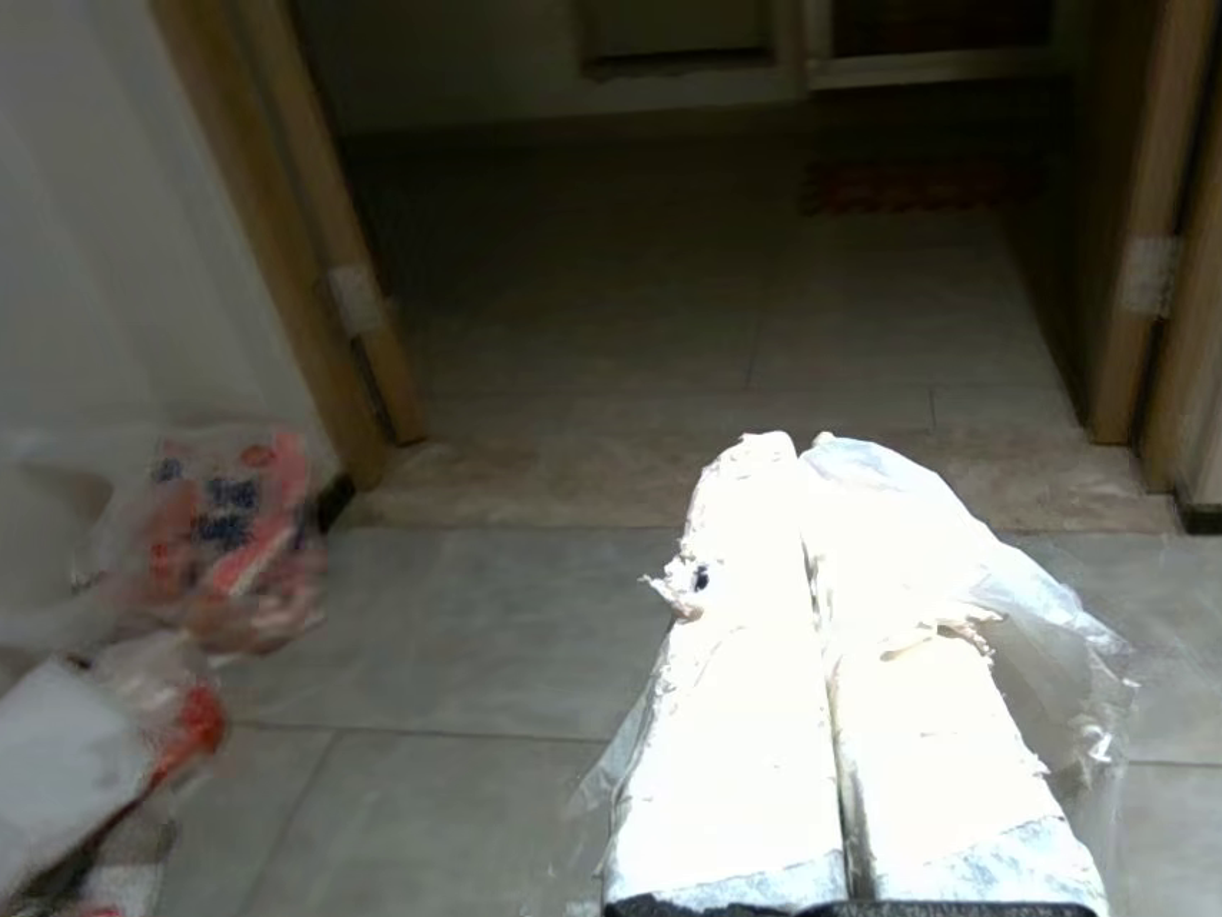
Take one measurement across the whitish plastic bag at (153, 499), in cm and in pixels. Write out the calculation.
Physical size: about 23.9 cm
Opposite edges: (153, 427), (153, 627)
Size in pixels = 627 - 427 = 200 px
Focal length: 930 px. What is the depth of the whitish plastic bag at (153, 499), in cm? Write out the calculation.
Distance = focal length * physical size / size in pixels = 930 * 23.9 / 200 = 111.1 cm
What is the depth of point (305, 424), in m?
1.302
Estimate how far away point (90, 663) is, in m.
1.047
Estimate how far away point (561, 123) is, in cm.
277.6
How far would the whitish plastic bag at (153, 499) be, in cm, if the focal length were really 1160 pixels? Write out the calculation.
Distance = focal length * physical size / size in pixels = 1160 * 23.9 / 200 = 138.6 cm
